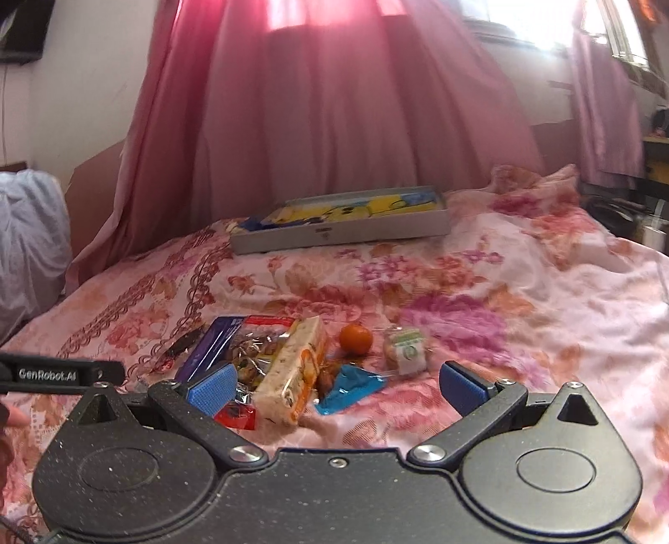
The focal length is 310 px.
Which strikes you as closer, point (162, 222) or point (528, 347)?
point (528, 347)

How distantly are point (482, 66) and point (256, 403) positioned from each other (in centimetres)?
73.3

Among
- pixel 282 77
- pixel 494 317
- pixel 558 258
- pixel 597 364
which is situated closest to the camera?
pixel 597 364

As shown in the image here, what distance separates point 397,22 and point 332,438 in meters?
0.907

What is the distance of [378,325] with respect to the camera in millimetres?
372

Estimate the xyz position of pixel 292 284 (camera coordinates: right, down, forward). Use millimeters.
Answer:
(-62, -4, 419)

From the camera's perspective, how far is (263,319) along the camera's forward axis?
0.336 metres

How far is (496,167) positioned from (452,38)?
0.314 m

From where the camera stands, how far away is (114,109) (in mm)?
733

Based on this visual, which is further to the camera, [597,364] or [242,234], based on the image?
[242,234]

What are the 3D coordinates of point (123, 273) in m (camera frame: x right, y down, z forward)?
(-0.447, -0.029, 0.536)

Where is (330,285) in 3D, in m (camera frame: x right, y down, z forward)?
(-0.011, -0.003, 0.412)

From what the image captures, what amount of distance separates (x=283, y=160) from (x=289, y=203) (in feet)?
0.553

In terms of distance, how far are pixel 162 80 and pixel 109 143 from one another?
0.475 meters

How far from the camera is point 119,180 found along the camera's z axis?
523 millimetres

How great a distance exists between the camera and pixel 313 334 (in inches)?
11.42

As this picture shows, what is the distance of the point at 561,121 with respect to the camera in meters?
0.664

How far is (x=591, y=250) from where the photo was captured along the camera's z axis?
37.0 cm

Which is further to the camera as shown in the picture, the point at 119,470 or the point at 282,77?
the point at 282,77

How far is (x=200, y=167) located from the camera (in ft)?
2.234

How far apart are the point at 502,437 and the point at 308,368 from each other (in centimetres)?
21.7

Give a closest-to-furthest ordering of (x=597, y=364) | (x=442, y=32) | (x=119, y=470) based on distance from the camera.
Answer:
(x=119, y=470) → (x=597, y=364) → (x=442, y=32)

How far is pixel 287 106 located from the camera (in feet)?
2.317
